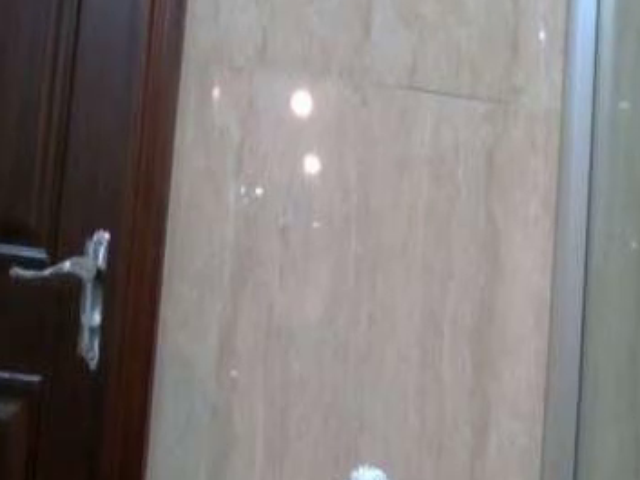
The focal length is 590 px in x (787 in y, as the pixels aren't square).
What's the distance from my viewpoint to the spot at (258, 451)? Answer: 72.4 centimeters
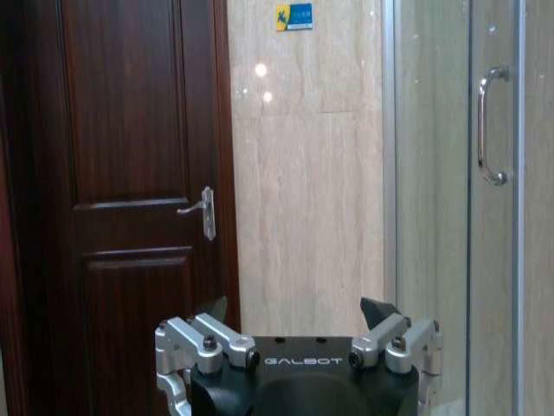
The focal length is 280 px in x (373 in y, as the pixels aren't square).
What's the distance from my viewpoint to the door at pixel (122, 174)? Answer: 103.3 centimeters
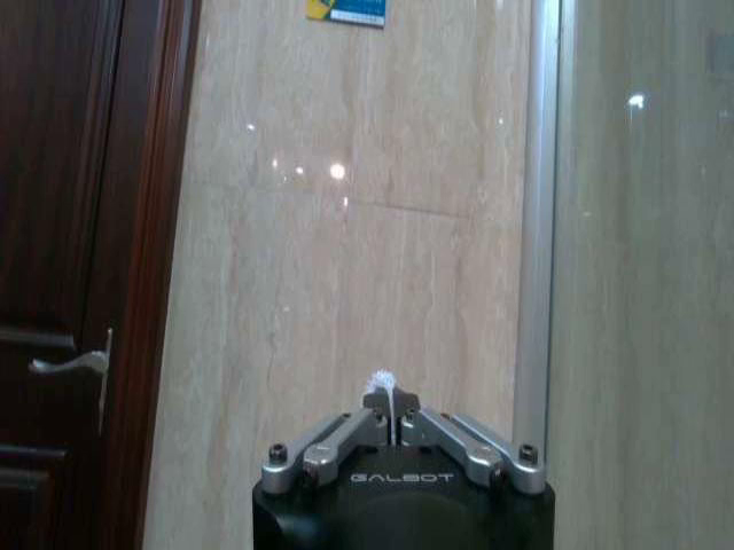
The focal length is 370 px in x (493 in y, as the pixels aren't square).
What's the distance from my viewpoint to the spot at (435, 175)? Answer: 55.1 centimeters
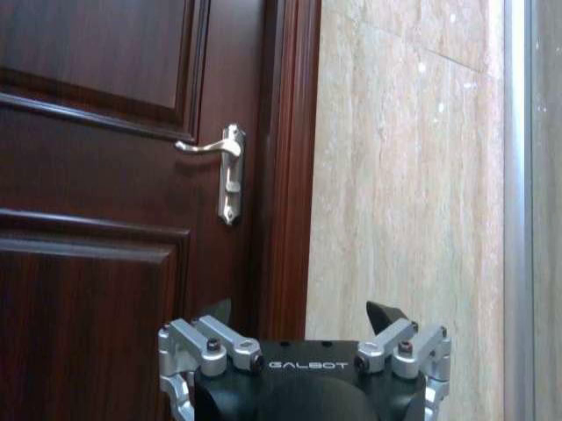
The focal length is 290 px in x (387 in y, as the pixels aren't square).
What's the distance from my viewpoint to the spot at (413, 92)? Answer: 58.7 centimeters
